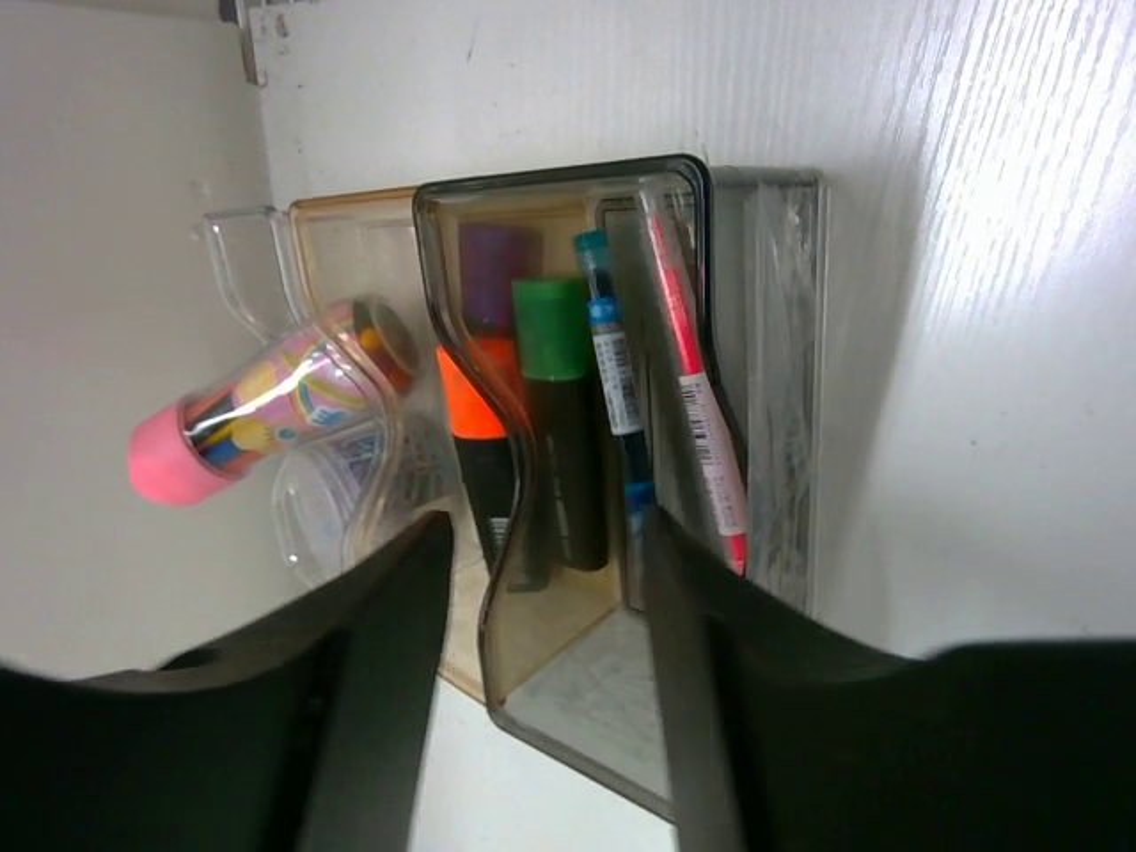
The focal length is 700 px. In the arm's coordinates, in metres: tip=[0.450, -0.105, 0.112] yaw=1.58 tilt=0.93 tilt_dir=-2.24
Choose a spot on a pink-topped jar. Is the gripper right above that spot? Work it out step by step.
Pink-topped jar: at (265, 410)
Spot straight below the gripper: (761, 427)
Error right in the image ≈ -0.169 m
Error up in the image ≈ -0.014 m, after correcting for the viewing angle (in raw pixels, the point is above the landing spot)
Image right, in the arm's axes = (cos(yaw), sin(yaw)) = (cos(1.58), sin(1.58)) = (-0.009, 1.000)
Image up, in the arm's axes = (-sin(yaw), cos(yaw)) = (-1.000, -0.009)
Move = error right × image right + error up × image up = -0.169 × (-0.009, 1.000) + (-0.014) × (-1.000, -0.009) = (0.016, -0.169) m
Target = tip + move = (0.450, -0.105) + (0.016, -0.169) = (0.466, -0.274) m
Length of the move = √(0.016² + (-0.169)²) = 0.170 m
Lined up (within 0.02 m)? 0.170 ≥ 0.02, so no
